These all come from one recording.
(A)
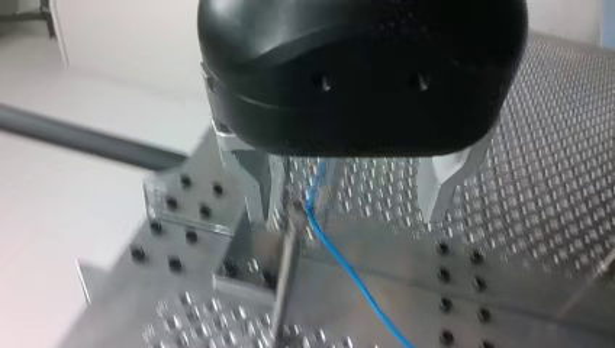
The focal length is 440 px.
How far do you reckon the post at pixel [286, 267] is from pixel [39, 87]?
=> Roughly 179.7 centimetres.
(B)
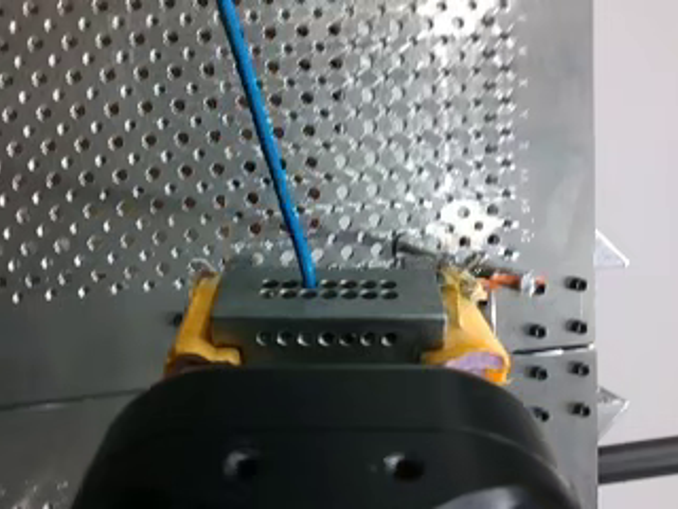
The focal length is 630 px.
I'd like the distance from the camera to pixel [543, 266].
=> Roughly 44.3 centimetres.
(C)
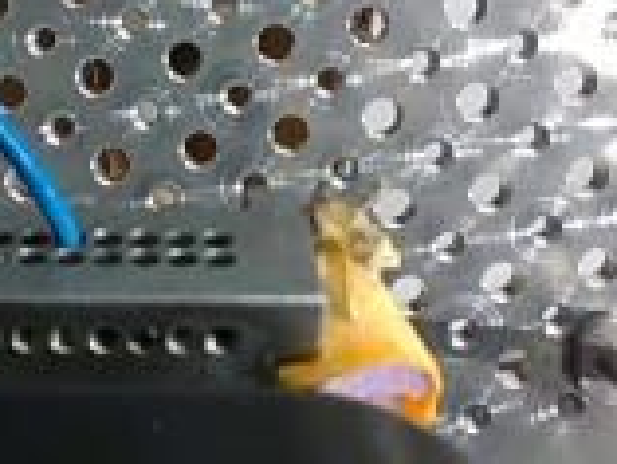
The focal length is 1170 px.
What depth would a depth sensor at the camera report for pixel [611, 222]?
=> Roughly 27.0 centimetres.
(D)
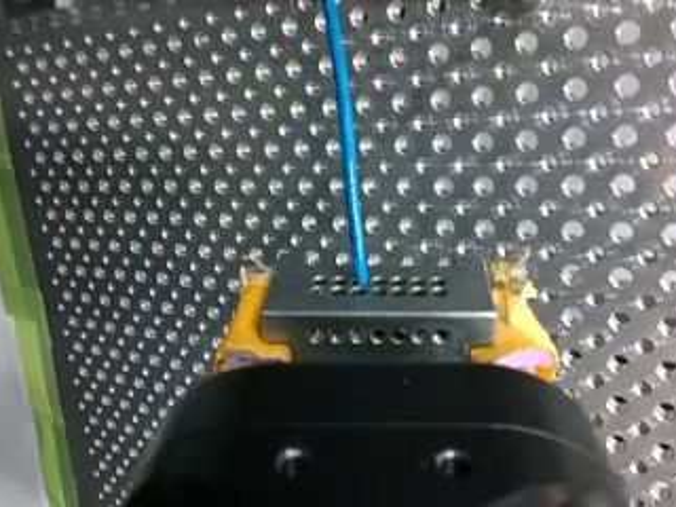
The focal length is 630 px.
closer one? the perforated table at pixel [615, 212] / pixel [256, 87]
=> The perforated table at pixel [615, 212].
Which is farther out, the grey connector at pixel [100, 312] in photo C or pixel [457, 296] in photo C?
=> Pixel [457, 296] in photo C.
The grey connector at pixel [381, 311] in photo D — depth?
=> Roughly 11.4 centimetres.
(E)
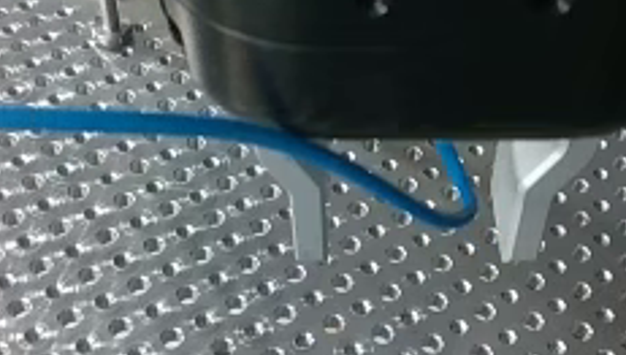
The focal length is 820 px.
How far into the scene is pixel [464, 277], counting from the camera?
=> Roughly 34.6 centimetres.
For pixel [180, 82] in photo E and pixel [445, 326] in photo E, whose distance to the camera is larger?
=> Pixel [180, 82] in photo E.
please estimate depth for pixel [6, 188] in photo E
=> Roughly 36.2 centimetres.
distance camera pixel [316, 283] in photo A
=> Roughly 34.9 centimetres.
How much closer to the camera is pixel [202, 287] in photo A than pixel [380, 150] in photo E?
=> 5.9 centimetres.
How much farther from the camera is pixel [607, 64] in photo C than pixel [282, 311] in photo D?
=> 14.5 centimetres.
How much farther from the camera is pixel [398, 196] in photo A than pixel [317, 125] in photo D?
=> 11.4 centimetres.
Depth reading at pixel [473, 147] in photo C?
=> Roughly 26.4 centimetres.
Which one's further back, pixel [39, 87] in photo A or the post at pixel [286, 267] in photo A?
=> Pixel [39, 87] in photo A.
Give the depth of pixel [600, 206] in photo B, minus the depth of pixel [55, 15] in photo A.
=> -118.2 centimetres.
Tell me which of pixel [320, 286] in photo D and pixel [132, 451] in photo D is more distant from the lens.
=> Pixel [132, 451] in photo D.
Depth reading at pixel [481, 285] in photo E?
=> Roughly 34.3 centimetres.
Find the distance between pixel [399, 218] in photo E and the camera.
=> Roughly 36.5 centimetres.
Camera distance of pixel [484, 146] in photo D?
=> Roughly 28.3 centimetres.
